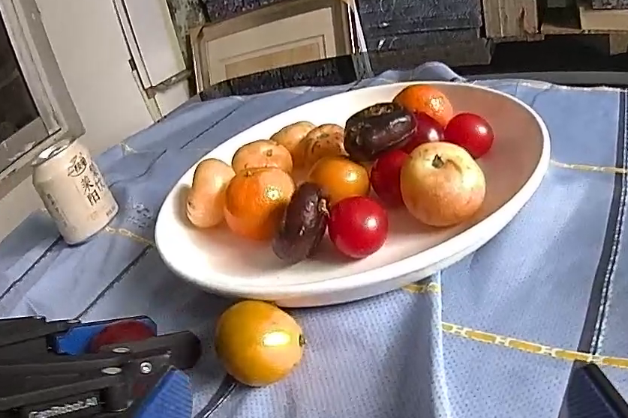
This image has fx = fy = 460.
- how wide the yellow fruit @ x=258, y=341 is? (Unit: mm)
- ~39 millimetres
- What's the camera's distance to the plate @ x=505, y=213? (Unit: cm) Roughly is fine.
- ~20 centimetres
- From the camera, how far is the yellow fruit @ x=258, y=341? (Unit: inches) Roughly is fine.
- ~7 inches
